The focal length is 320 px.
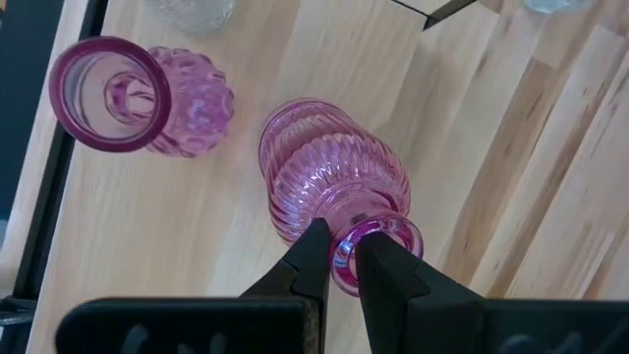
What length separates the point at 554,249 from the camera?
324 mm

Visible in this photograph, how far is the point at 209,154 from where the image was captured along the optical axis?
21.9 centimetres

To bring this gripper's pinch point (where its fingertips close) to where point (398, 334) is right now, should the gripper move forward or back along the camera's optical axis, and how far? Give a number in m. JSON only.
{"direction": "back", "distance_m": 0.043}

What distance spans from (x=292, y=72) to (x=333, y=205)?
0.14 metres

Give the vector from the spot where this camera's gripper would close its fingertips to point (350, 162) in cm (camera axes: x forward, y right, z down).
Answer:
(0.5, 0.2, -2.5)

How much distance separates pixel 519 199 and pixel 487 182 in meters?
0.04

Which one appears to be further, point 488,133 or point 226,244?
point 488,133

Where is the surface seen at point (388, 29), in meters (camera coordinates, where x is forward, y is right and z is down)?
(0.218, 0.050, -0.104)

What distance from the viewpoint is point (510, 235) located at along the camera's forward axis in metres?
0.32

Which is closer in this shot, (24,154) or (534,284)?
(24,154)

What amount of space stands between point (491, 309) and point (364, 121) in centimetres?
19.9

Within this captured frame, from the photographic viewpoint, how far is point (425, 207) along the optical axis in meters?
0.30

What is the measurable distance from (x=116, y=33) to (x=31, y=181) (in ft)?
0.44

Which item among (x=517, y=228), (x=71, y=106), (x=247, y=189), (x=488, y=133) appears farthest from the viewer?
(x=517, y=228)

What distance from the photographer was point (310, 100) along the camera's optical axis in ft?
0.72

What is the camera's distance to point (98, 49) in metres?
0.10

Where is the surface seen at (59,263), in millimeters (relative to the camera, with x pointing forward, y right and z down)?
(219, -179, 58)

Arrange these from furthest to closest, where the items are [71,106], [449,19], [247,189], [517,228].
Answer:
[517,228]
[449,19]
[247,189]
[71,106]

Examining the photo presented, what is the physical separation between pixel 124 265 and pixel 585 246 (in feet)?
1.41

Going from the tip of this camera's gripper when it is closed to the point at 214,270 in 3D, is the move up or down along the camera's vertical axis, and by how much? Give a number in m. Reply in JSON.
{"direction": "down", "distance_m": 0.048}

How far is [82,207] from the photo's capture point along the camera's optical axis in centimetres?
21.4

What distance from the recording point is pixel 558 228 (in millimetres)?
320

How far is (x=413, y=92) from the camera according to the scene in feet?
0.90

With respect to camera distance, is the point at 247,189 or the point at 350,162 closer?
the point at 350,162

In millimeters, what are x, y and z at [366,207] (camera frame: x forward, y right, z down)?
(100, 16, 9)

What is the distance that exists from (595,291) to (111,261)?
46.6cm

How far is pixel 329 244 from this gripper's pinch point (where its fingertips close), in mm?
23
